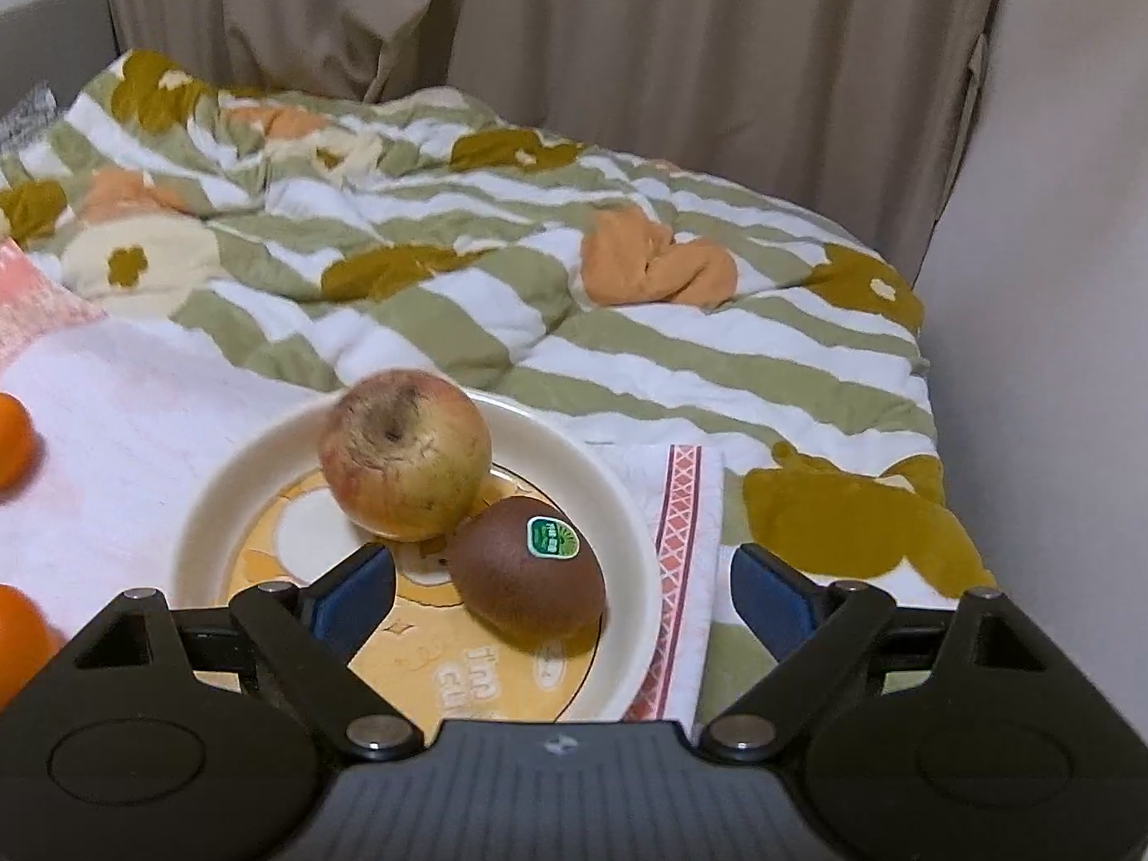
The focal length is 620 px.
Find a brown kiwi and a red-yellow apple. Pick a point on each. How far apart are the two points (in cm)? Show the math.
Brown kiwi: pixel (526, 581), depth ≈ 22.5 cm
Red-yellow apple: pixel (406, 464), depth ≈ 23.4 cm
Offset in the image plane ≈ 6.3 cm
Depth offset = 23.4 − 22.5 = 0.9 cm
Straight-line distance = √(offset in the image plane² + depth offset²) = √(6.3² + 0.9²) = 6.4 cm
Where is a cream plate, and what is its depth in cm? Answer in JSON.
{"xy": [625, 527], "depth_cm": 25.8}
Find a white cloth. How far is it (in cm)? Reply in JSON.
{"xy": [128, 411], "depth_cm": 30.5}
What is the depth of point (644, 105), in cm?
122.1
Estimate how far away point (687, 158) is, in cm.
125.4
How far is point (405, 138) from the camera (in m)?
1.01
